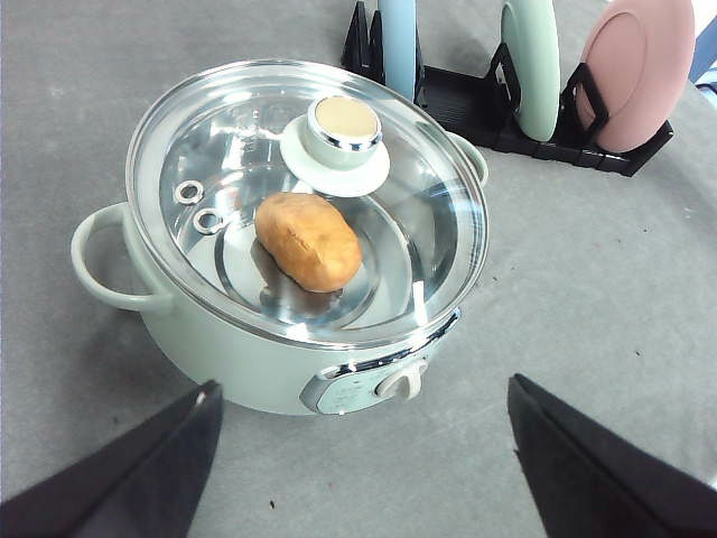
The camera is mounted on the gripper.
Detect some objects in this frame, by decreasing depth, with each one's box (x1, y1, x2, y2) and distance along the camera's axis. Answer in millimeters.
- black dish rack: [341, 1, 674, 176], 676 mm
- pink plate: [576, 0, 695, 152], 561 mm
- green plate: [501, 0, 560, 141], 531 mm
- glass lid: [127, 61, 487, 350], 378 mm
- brown bread roll: [254, 193, 362, 293], 368 mm

